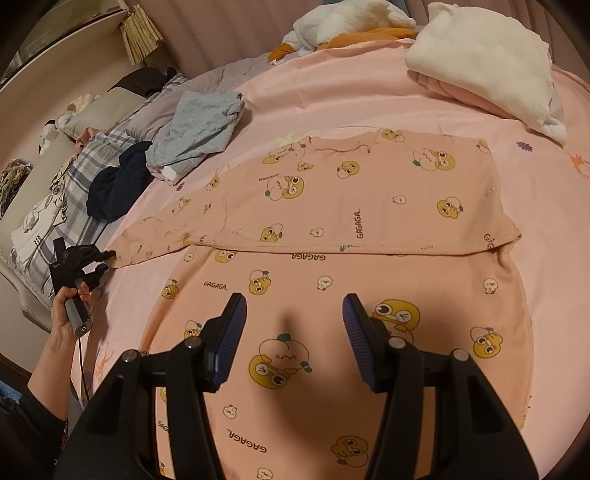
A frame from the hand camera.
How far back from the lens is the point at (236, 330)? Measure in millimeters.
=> approx. 96 mm
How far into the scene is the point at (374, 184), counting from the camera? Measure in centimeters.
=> approx. 21.1 cm
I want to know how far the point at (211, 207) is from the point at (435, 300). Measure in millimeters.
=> approx. 292 mm
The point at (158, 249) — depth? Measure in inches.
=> approx. 12.1 in
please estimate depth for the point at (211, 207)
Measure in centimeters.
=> approx. 30.4 cm
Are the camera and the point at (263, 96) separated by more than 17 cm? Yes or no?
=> yes
